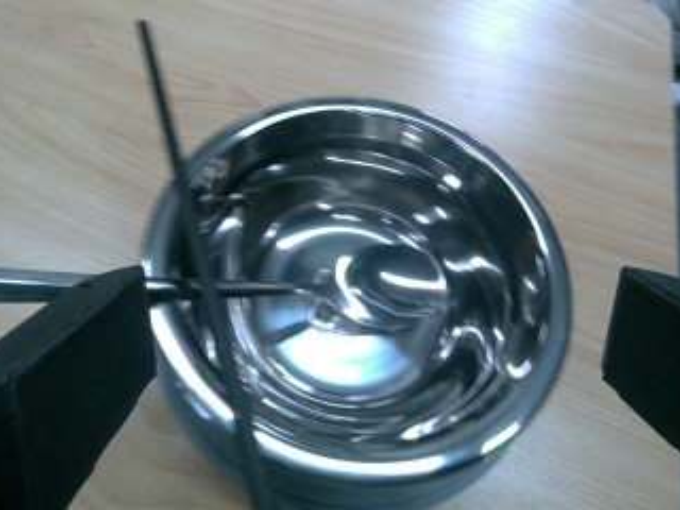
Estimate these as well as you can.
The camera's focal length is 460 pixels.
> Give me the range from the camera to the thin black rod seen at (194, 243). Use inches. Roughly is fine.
6in
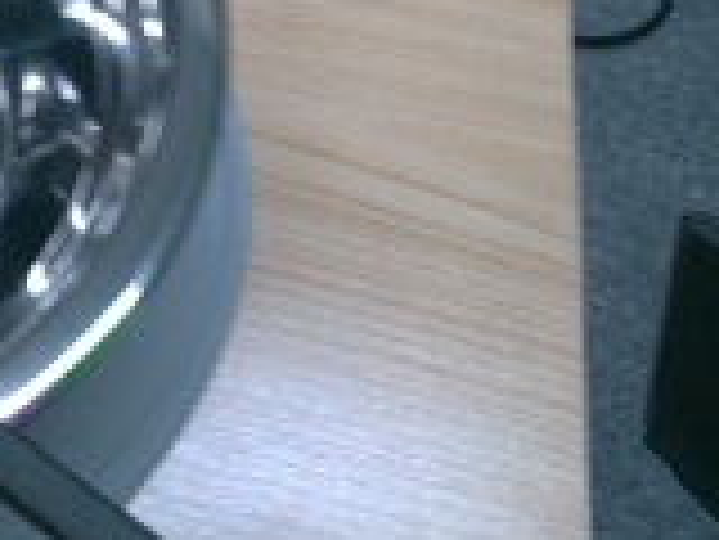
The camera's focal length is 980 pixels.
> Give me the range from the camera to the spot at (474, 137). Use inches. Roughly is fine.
8in
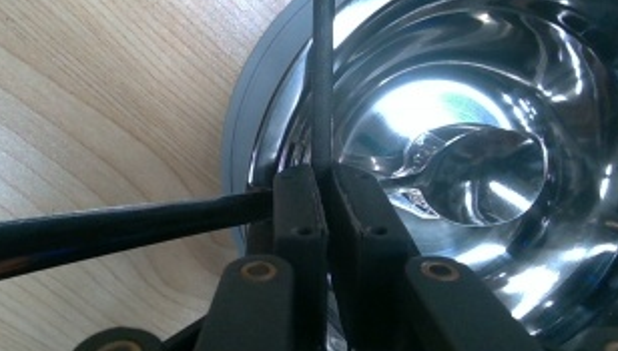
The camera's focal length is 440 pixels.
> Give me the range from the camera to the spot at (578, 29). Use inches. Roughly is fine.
5in
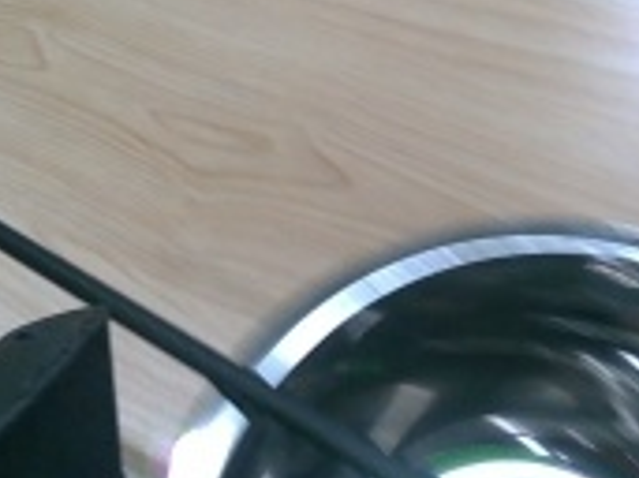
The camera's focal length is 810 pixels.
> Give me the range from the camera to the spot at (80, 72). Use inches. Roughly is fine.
10in
